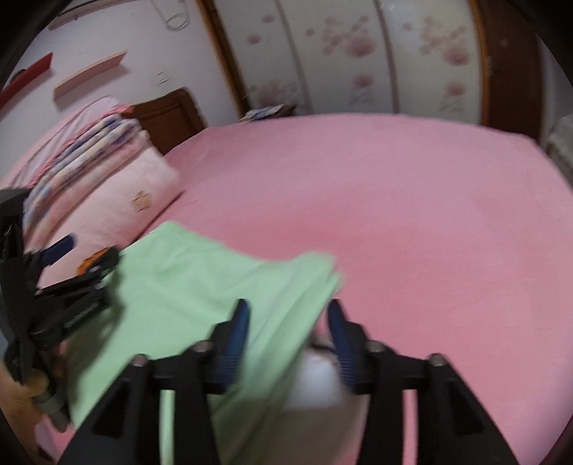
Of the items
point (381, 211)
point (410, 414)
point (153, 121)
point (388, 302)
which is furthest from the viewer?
point (153, 121)

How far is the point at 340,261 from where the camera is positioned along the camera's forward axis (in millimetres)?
370

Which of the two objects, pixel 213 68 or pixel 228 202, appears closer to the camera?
pixel 228 202

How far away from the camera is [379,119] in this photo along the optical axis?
0.781 m

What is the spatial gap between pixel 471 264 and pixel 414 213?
6.33 inches

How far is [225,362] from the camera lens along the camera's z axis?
7.2 centimetres

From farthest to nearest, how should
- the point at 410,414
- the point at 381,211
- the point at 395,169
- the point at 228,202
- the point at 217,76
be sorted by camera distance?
the point at 217,76, the point at 228,202, the point at 395,169, the point at 381,211, the point at 410,414

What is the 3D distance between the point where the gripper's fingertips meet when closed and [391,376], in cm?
7.7

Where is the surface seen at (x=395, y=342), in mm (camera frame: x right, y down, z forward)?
(146, 127, 252)

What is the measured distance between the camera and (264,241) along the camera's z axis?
1.486 feet

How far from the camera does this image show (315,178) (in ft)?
1.847

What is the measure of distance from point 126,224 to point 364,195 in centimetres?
67.5

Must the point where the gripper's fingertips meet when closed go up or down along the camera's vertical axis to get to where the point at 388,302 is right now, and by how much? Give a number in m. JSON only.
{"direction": "down", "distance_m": 0.043}

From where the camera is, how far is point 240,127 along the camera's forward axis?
1161mm

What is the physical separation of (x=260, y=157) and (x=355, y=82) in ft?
3.732

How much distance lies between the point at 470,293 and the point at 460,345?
0.088 m

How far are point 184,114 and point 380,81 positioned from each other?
1.363 metres

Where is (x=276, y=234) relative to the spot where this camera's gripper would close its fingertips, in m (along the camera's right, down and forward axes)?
(-0.024, -0.065, 0.329)

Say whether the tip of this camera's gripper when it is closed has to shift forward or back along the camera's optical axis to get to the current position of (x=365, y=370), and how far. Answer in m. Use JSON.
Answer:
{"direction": "back", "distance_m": 0.060}

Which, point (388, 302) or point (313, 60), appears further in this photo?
point (313, 60)

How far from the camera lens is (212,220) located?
1.846ft

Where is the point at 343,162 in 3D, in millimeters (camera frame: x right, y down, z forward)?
(163, -248, 588)

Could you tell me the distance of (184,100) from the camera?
1.094 meters

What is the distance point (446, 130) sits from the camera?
2.014 ft

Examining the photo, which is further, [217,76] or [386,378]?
[217,76]

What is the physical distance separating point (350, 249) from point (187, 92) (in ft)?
4.912

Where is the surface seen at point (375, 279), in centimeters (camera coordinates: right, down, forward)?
(13.9, 5.0, 32.6)
